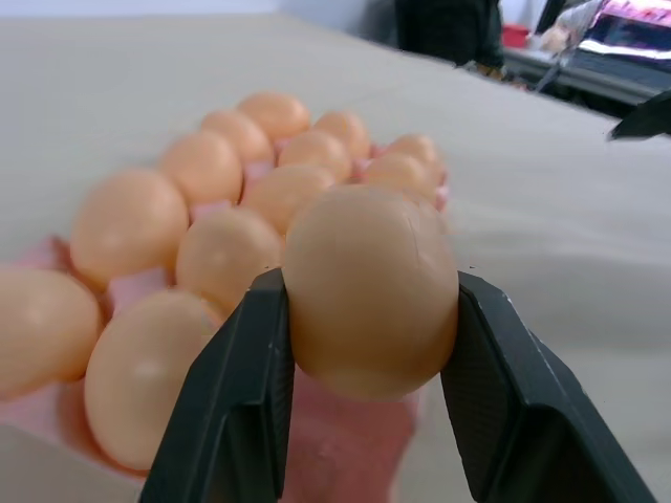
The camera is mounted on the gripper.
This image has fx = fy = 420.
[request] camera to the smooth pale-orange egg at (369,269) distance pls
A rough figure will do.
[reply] 8 centimetres
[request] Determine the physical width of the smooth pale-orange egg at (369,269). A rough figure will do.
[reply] 3 centimetres
